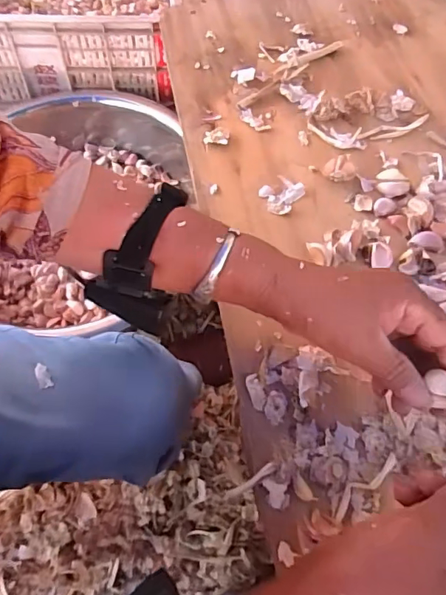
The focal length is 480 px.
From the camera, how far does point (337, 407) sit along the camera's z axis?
0.39 meters

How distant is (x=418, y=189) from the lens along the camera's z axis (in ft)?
1.51

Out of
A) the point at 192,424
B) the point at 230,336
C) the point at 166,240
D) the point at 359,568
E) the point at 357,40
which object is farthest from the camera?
the point at 192,424

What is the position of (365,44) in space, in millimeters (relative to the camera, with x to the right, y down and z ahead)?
(180, -324, 570)

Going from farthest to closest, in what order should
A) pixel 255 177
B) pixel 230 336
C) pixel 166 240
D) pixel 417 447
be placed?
pixel 255 177 > pixel 230 336 > pixel 417 447 > pixel 166 240

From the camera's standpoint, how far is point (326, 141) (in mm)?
496

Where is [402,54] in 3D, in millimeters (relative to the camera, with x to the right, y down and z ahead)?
(226, -311, 572)

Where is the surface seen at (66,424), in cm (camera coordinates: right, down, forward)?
(-11.8, 9.1, 37.1)

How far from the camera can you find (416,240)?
17.62 inches

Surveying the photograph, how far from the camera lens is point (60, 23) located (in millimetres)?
733

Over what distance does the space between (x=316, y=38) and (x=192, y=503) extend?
63.9cm

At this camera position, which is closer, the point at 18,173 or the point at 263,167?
the point at 18,173

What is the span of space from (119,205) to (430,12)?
550 mm

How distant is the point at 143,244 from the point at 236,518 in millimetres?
506

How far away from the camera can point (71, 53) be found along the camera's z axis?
32.43 inches

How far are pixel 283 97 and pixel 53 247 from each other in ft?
1.09

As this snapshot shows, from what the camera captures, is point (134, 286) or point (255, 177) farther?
point (255, 177)

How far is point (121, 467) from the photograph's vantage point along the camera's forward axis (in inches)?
15.67

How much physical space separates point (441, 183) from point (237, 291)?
270 millimetres

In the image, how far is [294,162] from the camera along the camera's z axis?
48.1cm

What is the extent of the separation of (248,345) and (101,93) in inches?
26.66

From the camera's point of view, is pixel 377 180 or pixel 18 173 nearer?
pixel 18 173

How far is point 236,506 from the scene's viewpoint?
2.303 feet
